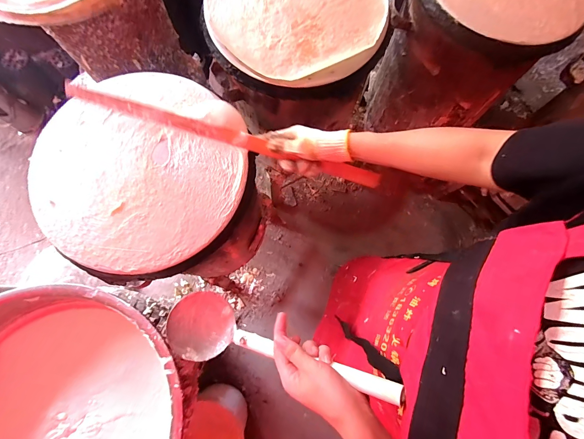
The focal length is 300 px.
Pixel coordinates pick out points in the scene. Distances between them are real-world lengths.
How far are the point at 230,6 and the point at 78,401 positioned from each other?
2.963 ft

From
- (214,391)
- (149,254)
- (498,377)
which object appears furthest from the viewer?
(214,391)

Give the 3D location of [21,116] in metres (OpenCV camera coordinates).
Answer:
(-1.254, -0.477, 1.422)

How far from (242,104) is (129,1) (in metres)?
0.31

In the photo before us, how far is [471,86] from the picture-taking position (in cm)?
77.4

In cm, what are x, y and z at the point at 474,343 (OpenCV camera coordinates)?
(14.5, 9.9, 23.4)

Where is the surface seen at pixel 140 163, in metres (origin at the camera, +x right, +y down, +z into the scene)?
(-0.267, -0.098, 0.538)

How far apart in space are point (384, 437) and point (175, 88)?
2.076 feet

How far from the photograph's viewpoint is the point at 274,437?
4.100ft

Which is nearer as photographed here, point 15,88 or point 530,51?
point 530,51

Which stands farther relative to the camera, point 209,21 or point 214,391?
point 214,391

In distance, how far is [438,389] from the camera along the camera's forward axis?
24.1 centimetres

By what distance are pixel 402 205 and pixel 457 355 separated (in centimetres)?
125.9

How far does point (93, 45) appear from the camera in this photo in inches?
28.35

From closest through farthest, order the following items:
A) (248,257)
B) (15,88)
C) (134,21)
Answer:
1. (134,21)
2. (248,257)
3. (15,88)

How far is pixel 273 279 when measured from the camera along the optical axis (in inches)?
53.37

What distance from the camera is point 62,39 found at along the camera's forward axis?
0.71 metres

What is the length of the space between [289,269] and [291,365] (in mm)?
1025

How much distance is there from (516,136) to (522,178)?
0.201 feet

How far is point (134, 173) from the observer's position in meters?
0.53

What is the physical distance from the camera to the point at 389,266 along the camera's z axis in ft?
2.07

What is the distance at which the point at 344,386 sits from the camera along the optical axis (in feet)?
1.04

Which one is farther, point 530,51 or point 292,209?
point 292,209
